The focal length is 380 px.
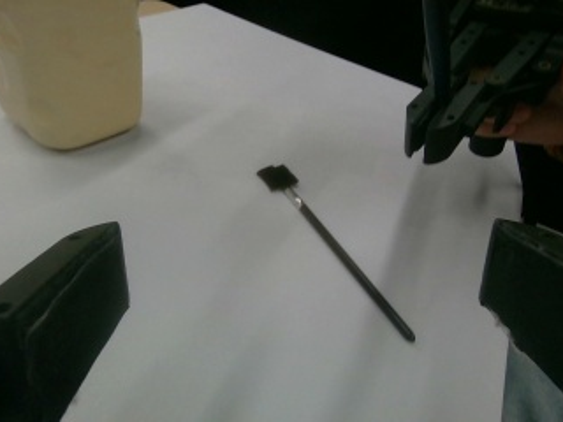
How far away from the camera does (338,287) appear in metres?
0.235

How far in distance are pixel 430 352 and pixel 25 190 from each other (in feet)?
0.857

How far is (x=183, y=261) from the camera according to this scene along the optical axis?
0.222 metres

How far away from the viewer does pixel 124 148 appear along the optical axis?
11.25 inches

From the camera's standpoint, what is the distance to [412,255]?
0.887 feet

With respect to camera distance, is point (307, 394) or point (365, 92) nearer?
point (307, 394)

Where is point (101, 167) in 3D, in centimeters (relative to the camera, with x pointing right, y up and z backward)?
(-12.7, 3.0, -26.4)

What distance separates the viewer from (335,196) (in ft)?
0.987

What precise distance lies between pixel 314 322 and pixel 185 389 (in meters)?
0.076

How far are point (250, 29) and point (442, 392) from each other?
512 millimetres

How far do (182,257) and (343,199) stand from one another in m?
0.136

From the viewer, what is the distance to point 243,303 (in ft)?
0.692

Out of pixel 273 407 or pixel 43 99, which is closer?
pixel 273 407

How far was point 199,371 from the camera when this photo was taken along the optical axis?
178 millimetres

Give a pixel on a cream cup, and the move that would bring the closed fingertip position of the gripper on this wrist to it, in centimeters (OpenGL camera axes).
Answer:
(58, 72), offset (-14.0, 9.2, -11.2)

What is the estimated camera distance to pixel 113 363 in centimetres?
17.1

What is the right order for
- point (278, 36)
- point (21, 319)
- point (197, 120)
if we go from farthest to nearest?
point (278, 36) > point (197, 120) > point (21, 319)

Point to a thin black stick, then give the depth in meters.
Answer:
[342, 255], 0.251 meters

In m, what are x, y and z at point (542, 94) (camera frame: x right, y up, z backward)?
(0.124, 0.056, -0.186)
